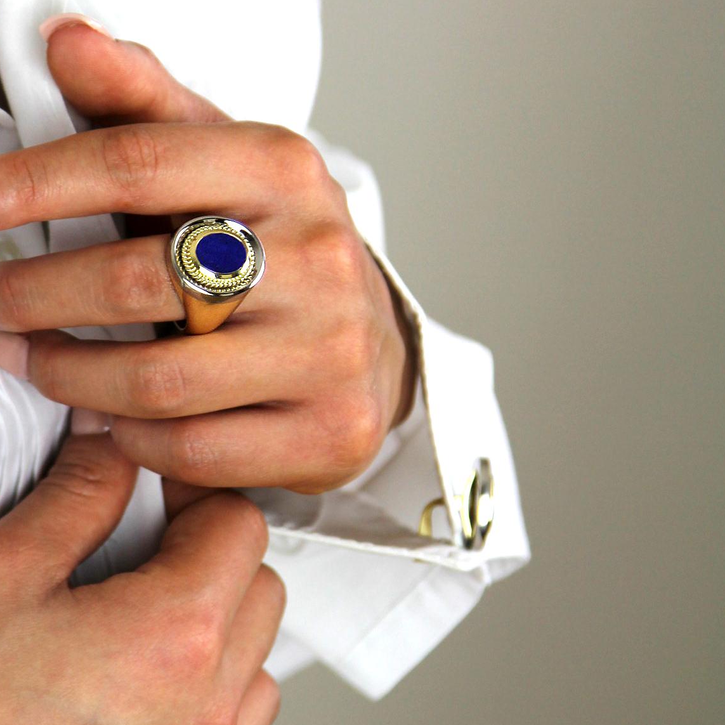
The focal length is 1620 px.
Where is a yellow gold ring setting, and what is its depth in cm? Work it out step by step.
Pixel: (212, 269)
Endpoints: (196, 332), (228, 217)
Size in the image = sqrt((228 - 196)^2 + (332 - 217)^2) = 119 px
Real size: about 2.7 cm
Distance from the camera = focal length * real size / size in the image = 1620 * 2.7 / 119 = 36.8 cm
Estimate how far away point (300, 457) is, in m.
0.411
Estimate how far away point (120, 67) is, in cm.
37.5
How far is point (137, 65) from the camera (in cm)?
37.9
